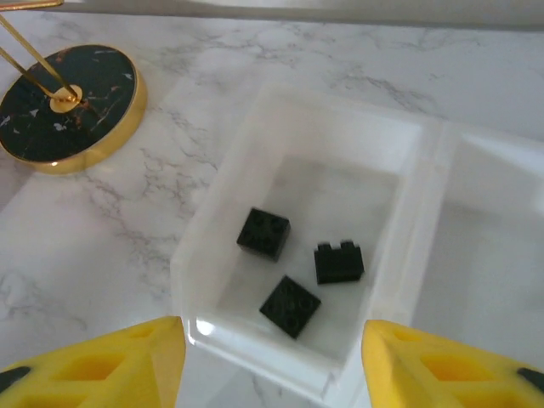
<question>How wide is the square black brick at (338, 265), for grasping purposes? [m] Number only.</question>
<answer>0.030</answer>
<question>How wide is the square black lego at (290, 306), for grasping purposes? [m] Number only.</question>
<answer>0.031</answer>
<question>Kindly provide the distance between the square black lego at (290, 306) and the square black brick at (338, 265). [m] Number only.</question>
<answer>0.044</answer>
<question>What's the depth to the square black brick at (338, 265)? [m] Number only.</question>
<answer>0.223</answer>
